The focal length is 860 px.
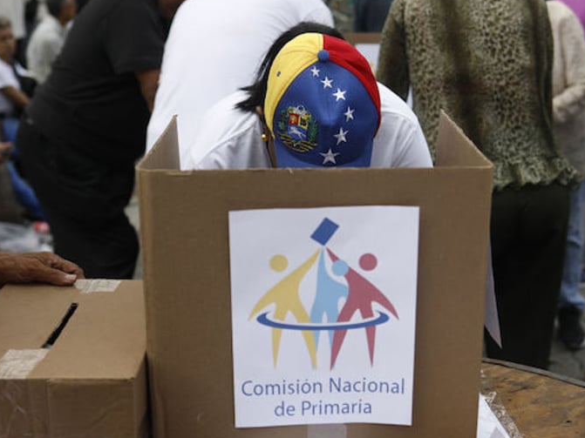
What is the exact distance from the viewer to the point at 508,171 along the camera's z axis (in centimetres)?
255

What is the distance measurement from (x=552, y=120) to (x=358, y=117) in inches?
57.2

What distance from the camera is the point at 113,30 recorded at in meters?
3.03

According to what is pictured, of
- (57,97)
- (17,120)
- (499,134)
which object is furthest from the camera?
(17,120)

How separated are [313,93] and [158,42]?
5.82 ft

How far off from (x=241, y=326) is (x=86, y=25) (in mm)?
2216

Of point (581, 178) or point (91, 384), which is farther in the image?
point (581, 178)

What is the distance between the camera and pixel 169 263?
1153mm

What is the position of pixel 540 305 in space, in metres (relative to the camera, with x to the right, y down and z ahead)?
(0.80, 0.28, 2.80)

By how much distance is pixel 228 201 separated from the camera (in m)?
1.13

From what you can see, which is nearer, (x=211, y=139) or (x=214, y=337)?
(x=214, y=337)

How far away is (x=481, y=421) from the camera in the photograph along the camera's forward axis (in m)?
1.36

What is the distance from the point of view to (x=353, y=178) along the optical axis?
1132 mm

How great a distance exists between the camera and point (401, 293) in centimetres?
117

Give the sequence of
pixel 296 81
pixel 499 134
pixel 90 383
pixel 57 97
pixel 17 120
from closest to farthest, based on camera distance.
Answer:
pixel 90 383
pixel 296 81
pixel 499 134
pixel 57 97
pixel 17 120

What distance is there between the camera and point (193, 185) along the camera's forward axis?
1121 millimetres

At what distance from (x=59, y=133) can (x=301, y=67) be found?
6.63ft

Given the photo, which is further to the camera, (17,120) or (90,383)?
(17,120)

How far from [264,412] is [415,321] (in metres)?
0.25

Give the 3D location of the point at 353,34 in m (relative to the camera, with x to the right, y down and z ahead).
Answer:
(0.23, -0.70, 3.29)

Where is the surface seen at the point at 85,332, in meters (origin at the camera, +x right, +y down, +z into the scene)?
(-0.30, 0.17, 1.26)

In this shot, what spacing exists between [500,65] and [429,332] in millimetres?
1513

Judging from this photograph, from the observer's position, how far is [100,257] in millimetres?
3370
